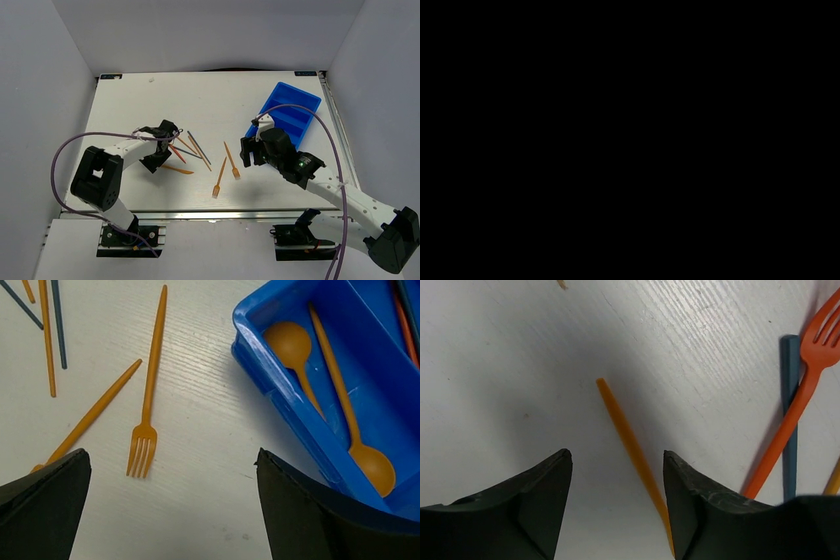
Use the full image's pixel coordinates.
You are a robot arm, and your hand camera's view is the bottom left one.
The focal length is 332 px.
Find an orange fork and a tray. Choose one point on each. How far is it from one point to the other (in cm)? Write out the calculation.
Orange fork: at (146, 403), depth ≈ 30.1 cm
Tray: at (280, 378), depth ≈ 21.3 cm
Difference across the image ≈ 9.7 cm
Depth difference = 30.1 - 21.3 = 8.8 cm
Straight-line distance = √(difference across the image² + depth difference²) = √(9.7² + 8.8²) = 13.1 cm
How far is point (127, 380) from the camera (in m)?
0.31
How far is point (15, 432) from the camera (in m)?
0.31
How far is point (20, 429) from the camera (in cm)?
31.2
